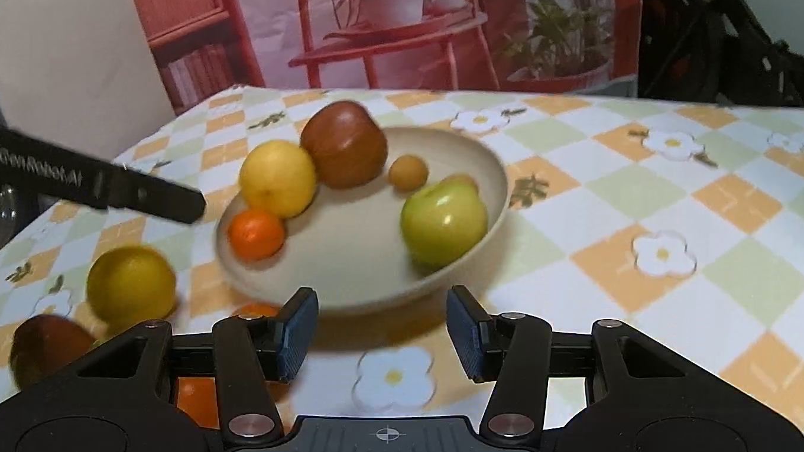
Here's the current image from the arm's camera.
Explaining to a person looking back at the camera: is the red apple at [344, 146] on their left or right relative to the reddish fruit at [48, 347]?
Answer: Left
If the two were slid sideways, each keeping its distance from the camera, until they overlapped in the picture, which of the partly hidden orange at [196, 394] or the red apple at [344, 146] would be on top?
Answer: The partly hidden orange
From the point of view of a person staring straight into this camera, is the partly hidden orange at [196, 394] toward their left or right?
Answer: Right
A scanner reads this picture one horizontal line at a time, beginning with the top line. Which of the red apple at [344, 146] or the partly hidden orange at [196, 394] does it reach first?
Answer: The red apple
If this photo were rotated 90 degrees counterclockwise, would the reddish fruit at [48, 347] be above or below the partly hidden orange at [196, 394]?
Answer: Below
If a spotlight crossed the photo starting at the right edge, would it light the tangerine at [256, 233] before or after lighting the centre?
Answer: After
